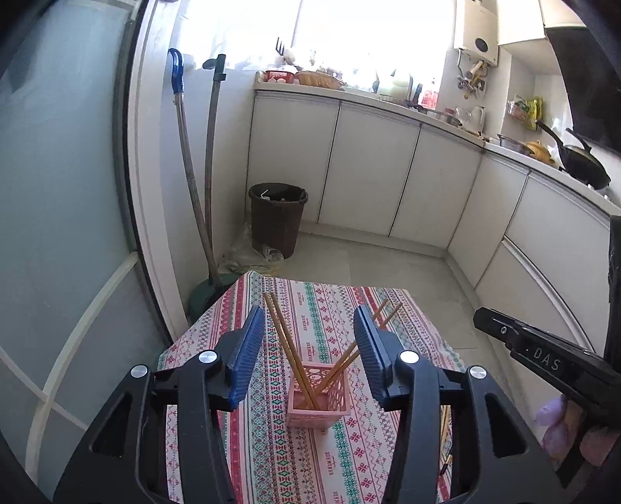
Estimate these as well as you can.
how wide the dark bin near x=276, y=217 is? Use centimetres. 22.0 cm
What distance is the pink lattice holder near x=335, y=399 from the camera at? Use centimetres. 29.9 cm
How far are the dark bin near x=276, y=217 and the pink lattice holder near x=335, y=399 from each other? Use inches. 30.5 in
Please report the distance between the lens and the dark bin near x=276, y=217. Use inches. 37.9 in
